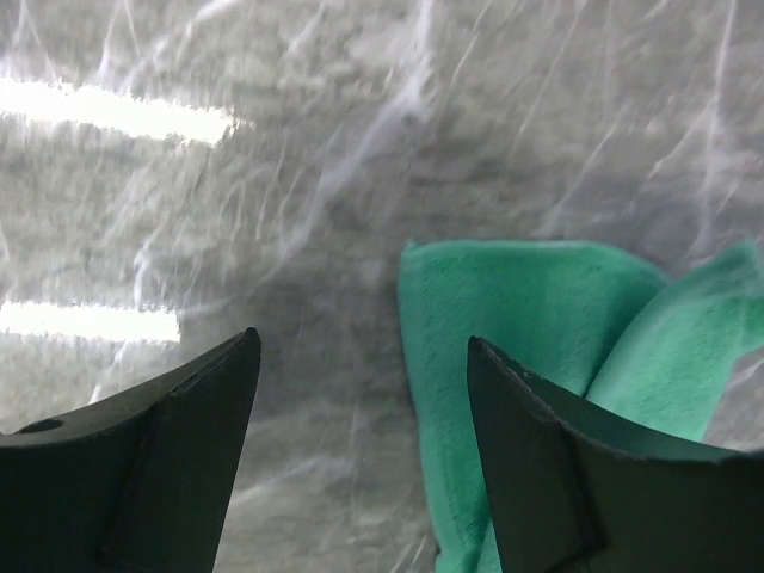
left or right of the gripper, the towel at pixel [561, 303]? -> Right, judging by the image.
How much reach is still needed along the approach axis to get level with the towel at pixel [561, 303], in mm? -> Around 19 millimetres forward.
